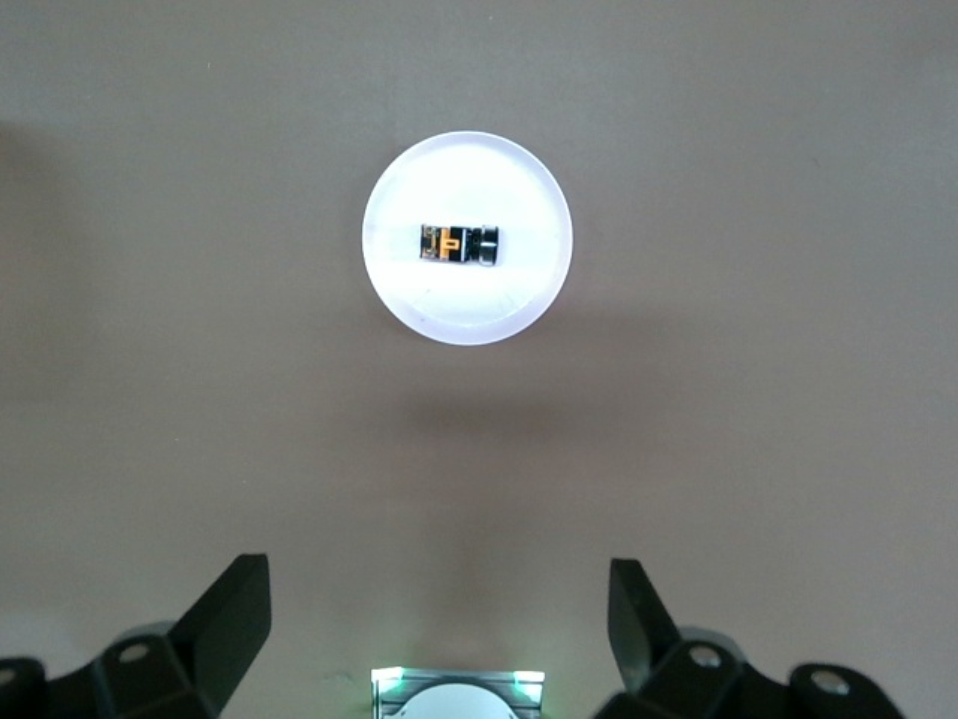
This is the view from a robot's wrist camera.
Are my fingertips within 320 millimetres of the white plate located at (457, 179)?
no

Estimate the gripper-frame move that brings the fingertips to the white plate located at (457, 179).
left by 8 millimetres, up by 179 millimetres, forward by 369 millimetres

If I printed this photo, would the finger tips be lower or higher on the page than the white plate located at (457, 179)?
lower

